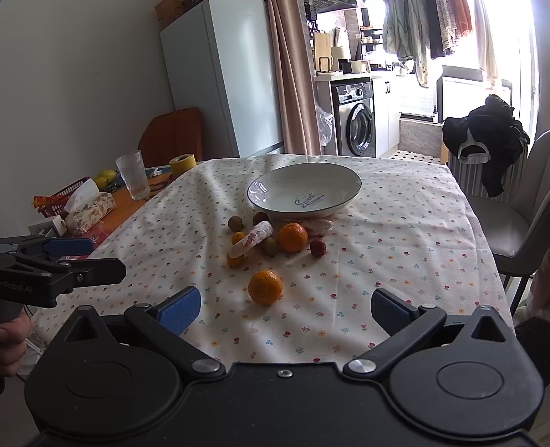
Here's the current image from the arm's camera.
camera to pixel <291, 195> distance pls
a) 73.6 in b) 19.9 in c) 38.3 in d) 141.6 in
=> b
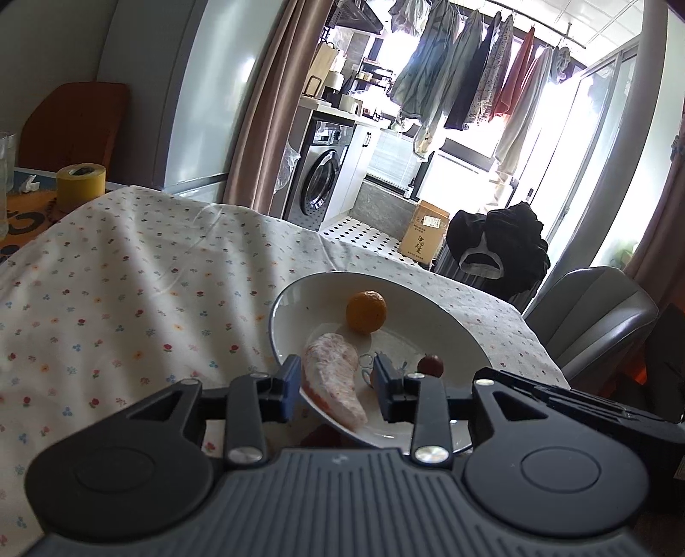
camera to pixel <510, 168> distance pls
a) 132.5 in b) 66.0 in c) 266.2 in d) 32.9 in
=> b
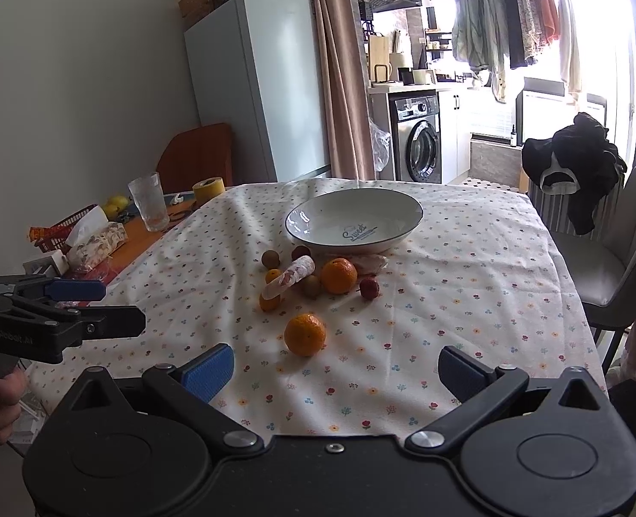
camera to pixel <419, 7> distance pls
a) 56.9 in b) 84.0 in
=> b
